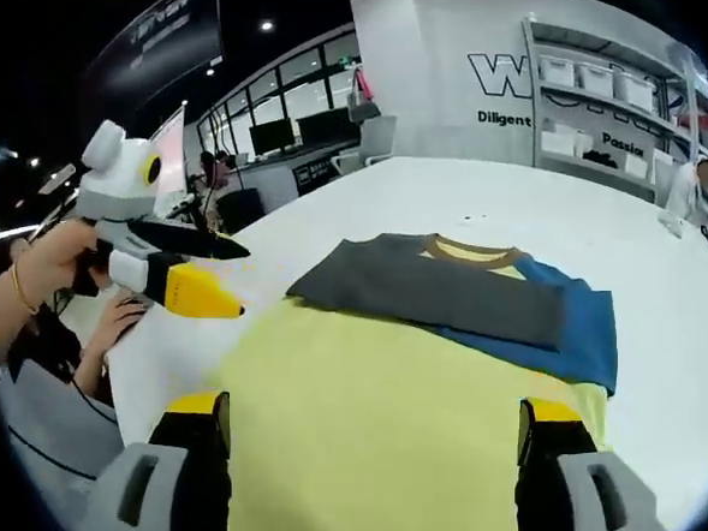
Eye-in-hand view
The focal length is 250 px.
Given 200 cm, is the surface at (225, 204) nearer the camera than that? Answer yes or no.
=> No
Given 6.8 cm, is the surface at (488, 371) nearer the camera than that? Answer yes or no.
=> No
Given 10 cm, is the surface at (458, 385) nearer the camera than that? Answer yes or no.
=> No
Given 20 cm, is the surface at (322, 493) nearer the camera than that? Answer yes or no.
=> Yes
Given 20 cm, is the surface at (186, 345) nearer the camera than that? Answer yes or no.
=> No
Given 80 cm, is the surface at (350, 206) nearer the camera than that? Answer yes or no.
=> Yes
